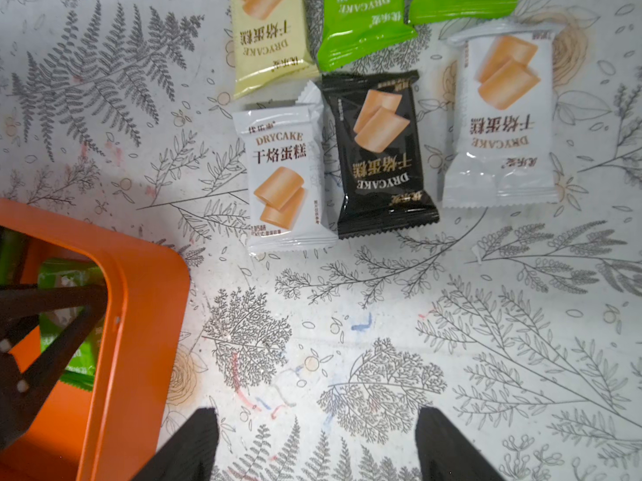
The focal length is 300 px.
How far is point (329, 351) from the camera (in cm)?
18.2
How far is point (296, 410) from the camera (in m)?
0.187
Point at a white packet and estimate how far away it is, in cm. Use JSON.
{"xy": [500, 171], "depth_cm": 15.3}
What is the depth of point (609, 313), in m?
0.156
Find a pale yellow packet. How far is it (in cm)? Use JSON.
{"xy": [269, 16], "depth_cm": 16.9}
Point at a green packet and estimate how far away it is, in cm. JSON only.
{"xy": [365, 27], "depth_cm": 15.8}
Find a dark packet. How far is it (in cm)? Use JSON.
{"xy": [389, 202], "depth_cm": 15.9}
